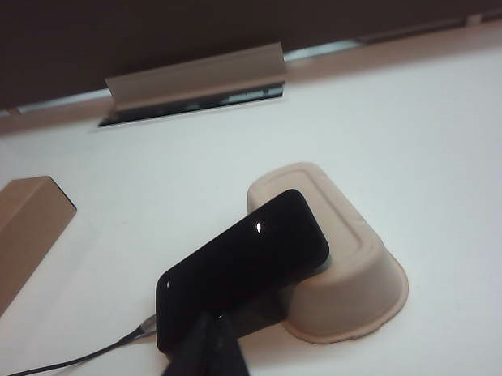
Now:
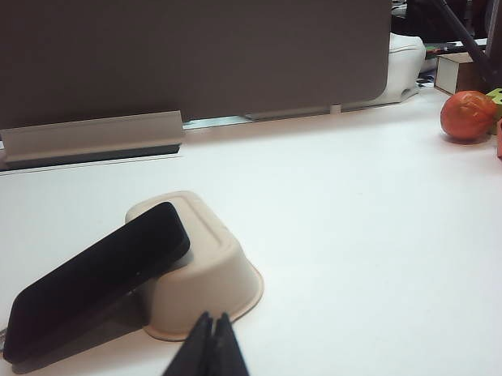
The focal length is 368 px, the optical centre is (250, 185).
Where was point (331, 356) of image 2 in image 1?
out of view
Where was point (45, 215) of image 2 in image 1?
[163, 178]
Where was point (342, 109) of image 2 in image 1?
[483, 20]
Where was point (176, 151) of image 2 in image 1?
[280, 94]
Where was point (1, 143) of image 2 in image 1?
[108, 91]
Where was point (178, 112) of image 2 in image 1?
[279, 44]
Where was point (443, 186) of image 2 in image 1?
out of view
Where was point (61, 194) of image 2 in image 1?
[173, 152]
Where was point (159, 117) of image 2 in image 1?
[258, 53]
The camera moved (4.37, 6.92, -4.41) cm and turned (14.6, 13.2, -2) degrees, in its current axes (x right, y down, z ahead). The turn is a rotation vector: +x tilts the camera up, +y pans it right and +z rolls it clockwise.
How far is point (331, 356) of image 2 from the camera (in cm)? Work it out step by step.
Same point in image 1: out of view, so can't triangulate
Depth ≈ 27.2 cm
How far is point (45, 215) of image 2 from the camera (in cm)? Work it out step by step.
Same point in image 1: (163, 178)
Lens distortion: small
Corrected for the turn = (163, 178) rotated by (-14.6, -13.2, 2) degrees = (61, 272)
Shift in y = 272 − 215 = 57 px
Pixels from centre = 272 − 185 = 87 px
Depth = (focal length × move down − pixels from centre × move ahead) ÷ shift = (368 × 6.92 − 87 × (-4.41)) ÷ 57 = (2546.56 − (-383.67)) ÷ 57 = 2930.23 ÷ 57 = 51.4 cm
